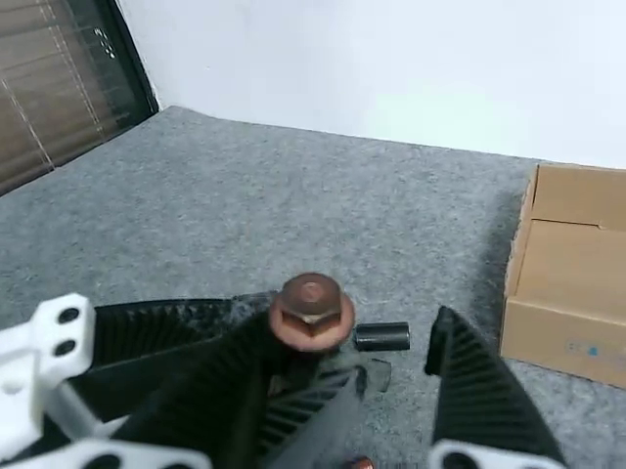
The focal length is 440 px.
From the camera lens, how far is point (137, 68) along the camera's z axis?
716 mm

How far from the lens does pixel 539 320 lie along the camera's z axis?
0.253 m

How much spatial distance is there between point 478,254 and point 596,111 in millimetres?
207

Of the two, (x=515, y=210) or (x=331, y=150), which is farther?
(x=331, y=150)

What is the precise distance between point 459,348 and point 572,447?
187mm

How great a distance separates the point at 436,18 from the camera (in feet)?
1.489

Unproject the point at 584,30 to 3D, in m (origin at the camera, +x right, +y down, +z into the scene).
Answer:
(0.235, -0.185, 0.399)

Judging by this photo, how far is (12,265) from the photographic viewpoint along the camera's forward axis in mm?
440

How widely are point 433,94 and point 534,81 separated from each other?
0.105 m

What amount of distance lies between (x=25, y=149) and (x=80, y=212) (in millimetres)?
235

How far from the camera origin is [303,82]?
0.585m

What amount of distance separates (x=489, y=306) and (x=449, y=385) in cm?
24.9

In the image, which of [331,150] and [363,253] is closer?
[363,253]

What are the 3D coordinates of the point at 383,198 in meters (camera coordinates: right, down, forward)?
(0.061, -0.037, 0.450)

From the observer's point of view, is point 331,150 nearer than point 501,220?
No

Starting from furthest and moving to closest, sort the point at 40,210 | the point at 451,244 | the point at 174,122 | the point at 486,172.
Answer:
1. the point at 174,122
2. the point at 40,210
3. the point at 486,172
4. the point at 451,244

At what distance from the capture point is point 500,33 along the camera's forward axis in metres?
0.434

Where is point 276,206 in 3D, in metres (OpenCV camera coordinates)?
(-0.051, -0.030, 0.461)

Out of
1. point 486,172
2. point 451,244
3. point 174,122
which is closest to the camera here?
point 451,244

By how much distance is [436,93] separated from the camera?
0.504 metres

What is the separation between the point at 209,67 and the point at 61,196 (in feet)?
0.902

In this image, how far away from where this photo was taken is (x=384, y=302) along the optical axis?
341 mm

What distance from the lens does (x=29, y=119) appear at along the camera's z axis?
0.634 metres
